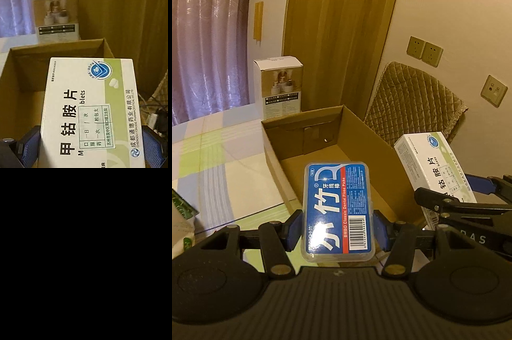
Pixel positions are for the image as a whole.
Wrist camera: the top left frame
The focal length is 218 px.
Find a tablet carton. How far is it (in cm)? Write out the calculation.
Location: (92, 121)
Edges: (41, 124), (140, 126)
Span in pixels = sqrt((140 - 41)^2 + (126 - 124)^2) = 99 px
Physical span: about 6.4 cm
Depth = focal length * physical span / span in pixels = 218 * 6.4 / 99 = 14.1 cm
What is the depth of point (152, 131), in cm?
12.4
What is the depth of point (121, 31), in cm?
86.5
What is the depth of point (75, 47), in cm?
47.3
